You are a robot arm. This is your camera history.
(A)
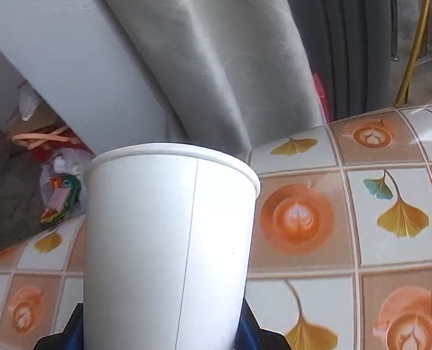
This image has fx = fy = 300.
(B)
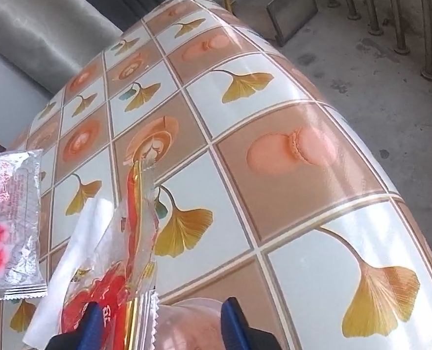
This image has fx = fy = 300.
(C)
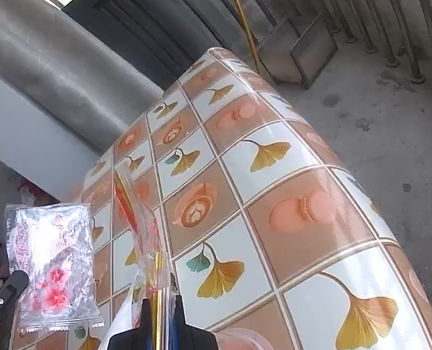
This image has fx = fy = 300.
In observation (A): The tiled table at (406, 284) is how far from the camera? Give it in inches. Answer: 7 in.
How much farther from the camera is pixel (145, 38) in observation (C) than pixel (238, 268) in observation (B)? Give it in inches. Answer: 29 in.
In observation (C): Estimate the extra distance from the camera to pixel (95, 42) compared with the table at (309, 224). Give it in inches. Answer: 23 in.
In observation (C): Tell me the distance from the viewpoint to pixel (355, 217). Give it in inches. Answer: 9 in.
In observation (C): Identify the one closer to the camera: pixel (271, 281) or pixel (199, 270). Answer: Pixel (271, 281).
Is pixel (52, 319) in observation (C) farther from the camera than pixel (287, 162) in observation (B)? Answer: Yes.
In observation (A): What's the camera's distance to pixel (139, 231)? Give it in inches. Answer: 3 in.
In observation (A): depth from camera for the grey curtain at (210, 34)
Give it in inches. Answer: 20 in.
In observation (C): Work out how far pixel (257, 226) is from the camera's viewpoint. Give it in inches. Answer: 10 in.
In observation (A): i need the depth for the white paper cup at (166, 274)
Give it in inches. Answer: 3 in.
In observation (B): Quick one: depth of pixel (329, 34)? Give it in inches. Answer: 41 in.
